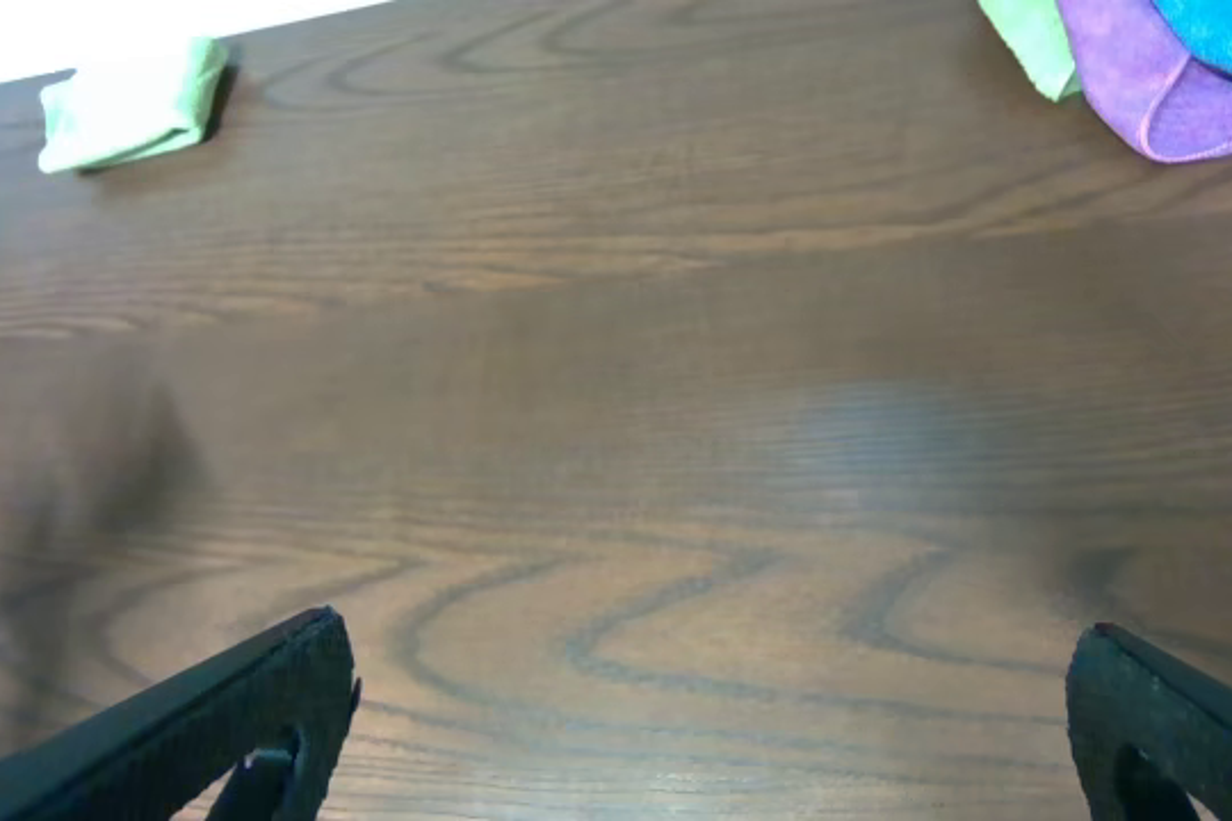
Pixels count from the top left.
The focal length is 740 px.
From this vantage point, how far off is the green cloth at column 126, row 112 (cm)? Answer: Approx. 62.8 cm
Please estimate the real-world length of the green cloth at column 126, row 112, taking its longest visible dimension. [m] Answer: Approx. 0.154 m
